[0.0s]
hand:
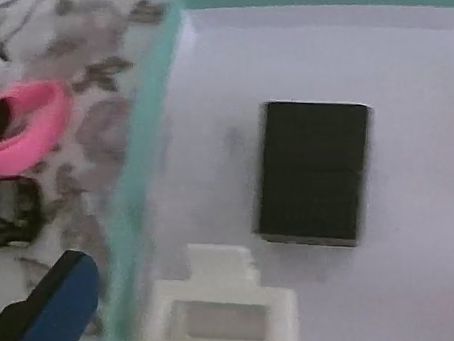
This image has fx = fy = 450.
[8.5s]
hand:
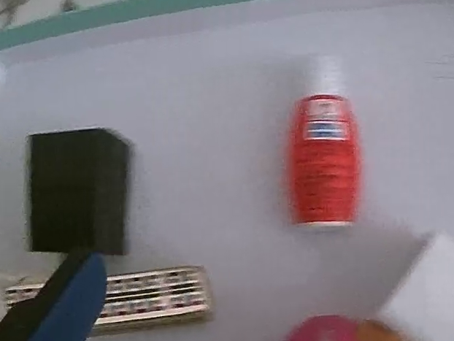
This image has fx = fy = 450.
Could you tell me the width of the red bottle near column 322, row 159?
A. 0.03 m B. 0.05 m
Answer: A
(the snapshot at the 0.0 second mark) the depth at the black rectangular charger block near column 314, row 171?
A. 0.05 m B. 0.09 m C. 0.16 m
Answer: C
